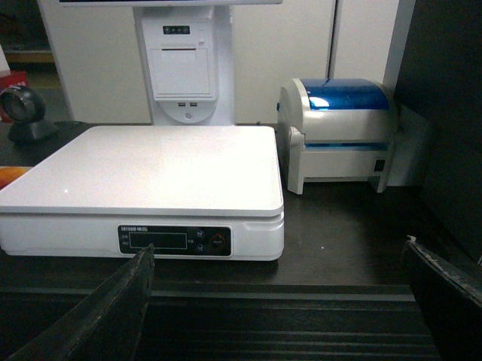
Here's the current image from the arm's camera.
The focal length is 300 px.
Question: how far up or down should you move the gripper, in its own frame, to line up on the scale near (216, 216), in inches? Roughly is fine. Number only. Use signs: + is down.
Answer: 5

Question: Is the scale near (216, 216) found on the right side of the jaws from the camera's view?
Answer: No.

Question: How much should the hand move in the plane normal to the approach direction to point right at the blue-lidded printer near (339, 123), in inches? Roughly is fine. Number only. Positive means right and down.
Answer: [5, 3]

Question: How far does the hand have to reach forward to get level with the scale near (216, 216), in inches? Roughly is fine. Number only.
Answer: 8

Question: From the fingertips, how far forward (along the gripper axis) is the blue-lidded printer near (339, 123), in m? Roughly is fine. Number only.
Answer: 0.37

